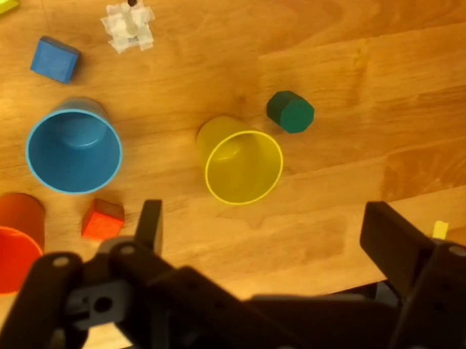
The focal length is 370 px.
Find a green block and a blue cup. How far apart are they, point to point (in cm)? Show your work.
Green block: pixel (290, 110), depth: about 39.2 cm
Blue cup: pixel (75, 152), depth: about 38.8 cm
Gap across the image: about 22.9 cm
Depth gap = 39.2 - 38.8 = 0.4 cm
Total distance = sqrt(gap across the image^2 + depth gap^2) = sqrt(22.9^2 + 0.4^2) = 22.9 cm
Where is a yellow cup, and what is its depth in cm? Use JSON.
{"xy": [240, 152], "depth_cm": 43.4}
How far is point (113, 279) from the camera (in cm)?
11.1
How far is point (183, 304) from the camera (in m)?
0.085
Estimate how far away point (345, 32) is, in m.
0.409
